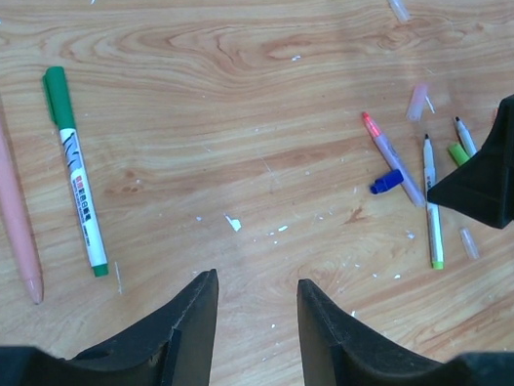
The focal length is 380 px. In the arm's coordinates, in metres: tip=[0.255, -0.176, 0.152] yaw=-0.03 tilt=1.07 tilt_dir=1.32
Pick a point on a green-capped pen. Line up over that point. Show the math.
Green-capped pen: at (75, 172)
Where the gripper would land: (184, 285)
Gap right in the picture ≈ -0.078 m
Gap up in the picture ≈ 0.071 m
Picture right, in the arm's axes = (cos(yaw), sin(yaw)) = (cos(-0.03), sin(-0.03)) = (1.000, -0.030)
Picture up, in the arm's axes = (-sin(yaw), cos(yaw)) = (0.030, 1.000)
Move = gap right × picture right + gap up × picture up = -0.078 × (1.000, -0.030) + 0.071 × (0.030, 1.000) = (-0.076, 0.073) m
Goal = tip + move = (0.255, -0.176) + (-0.076, 0.073) = (0.179, -0.103) m
Distance to move = √((-0.076)² + 0.073²) = 0.105 m
Lined up before moving (within 0.02 m)? 0.105 ≥ 0.02, so no
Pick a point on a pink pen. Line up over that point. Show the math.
Pink pen: at (6, 186)
Where the gripper would land: (184, 285)
Gap right in the picture ≈ -0.116 m
Gap up in the picture ≈ 0.056 m
Picture right, in the arm's axes = (cos(yaw), sin(yaw)) = (cos(-0.03), sin(-0.03)) = (1.000, -0.030)
Picture up, in the arm's axes = (-sin(yaw), cos(yaw)) = (0.030, 1.000)
Move = gap right × picture right + gap up × picture up = -0.116 × (1.000, -0.030) + 0.056 × (0.030, 1.000) = (-0.114, 0.059) m
Goal = tip + move = (0.255, -0.176) + (-0.114, 0.059) = (0.141, -0.117) m
Distance to move = √((-0.114)² + 0.059²) = 0.128 m
Lined up before moving (within 0.02 m)? 0.128 ≥ 0.02, so no
